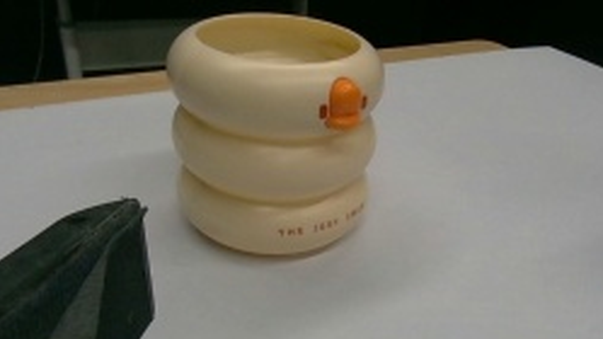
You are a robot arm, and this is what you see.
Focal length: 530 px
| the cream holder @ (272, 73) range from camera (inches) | 8.5 |
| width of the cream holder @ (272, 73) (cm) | 9.5 |
